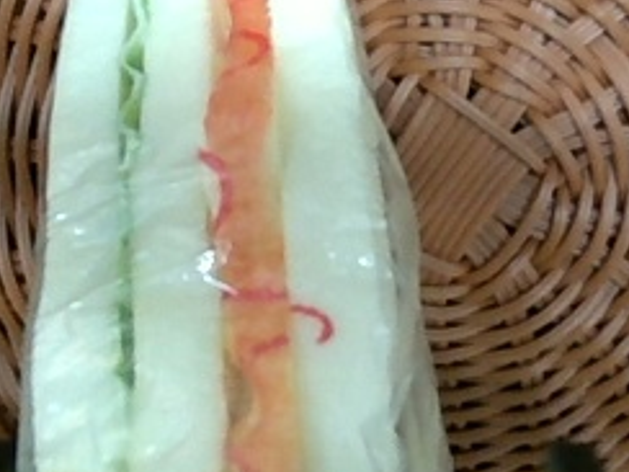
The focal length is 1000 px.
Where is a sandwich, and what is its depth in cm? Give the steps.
Position in the image: (225, 398)
Edge pixels: (34, 310), (418, 310)
Size in the image = 418 - 34 = 384 px
Actual size ≈ 5.3 cm
Depth = focal length * actual size / size in the image = 1000 * 5.3 / 384 = 13.8 cm
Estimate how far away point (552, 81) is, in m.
0.204
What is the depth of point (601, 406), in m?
0.214
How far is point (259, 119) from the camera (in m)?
0.144
